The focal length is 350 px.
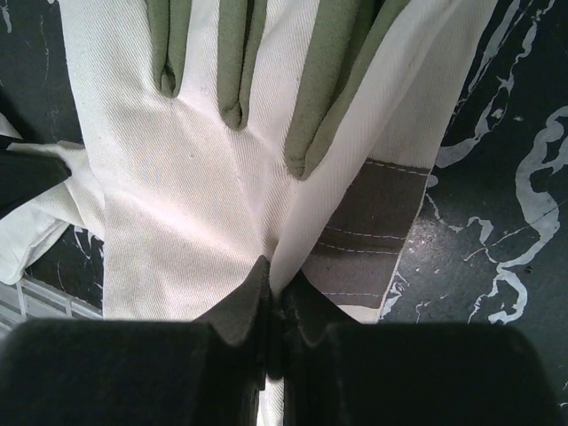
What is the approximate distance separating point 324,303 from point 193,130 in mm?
88

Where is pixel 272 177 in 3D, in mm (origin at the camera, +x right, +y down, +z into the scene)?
(-4, -15, 133)

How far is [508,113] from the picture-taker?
0.13 meters

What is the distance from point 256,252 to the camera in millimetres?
147

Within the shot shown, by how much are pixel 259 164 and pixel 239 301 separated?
0.199 feet

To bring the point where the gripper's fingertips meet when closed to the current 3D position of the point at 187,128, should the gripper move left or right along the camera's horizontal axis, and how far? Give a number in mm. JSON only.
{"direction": "left", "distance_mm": 36}

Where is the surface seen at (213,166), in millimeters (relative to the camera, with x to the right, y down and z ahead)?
(-29, -21, 142)

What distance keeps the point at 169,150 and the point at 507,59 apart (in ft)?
0.43

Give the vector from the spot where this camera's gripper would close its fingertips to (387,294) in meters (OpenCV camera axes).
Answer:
(0.054, 0.019, 0.024)

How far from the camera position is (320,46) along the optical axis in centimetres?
11.0

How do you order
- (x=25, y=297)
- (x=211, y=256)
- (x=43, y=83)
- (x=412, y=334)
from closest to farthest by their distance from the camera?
(x=412, y=334)
(x=211, y=256)
(x=43, y=83)
(x=25, y=297)

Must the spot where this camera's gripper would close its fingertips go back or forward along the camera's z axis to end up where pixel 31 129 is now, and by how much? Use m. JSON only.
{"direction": "forward", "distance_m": 0.052}

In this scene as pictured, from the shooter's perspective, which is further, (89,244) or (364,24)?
(89,244)

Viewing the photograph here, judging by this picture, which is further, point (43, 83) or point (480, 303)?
point (43, 83)

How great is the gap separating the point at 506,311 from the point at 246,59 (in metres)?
0.16

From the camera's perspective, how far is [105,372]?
30mm

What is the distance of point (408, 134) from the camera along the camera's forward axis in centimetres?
13.0

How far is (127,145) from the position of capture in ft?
0.47

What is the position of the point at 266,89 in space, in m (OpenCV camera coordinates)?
(-0.006, -0.045, 0.123)

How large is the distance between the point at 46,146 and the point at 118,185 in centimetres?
6.1

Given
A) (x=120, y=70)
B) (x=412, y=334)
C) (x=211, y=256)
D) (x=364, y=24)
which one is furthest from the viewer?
(x=211, y=256)

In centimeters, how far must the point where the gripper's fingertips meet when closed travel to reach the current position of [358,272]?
3.9

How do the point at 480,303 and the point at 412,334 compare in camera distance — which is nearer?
the point at 412,334

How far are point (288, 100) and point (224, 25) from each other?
0.04 meters

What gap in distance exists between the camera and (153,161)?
145mm

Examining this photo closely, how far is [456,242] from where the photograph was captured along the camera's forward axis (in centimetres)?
15.2

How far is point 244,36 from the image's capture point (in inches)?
4.77
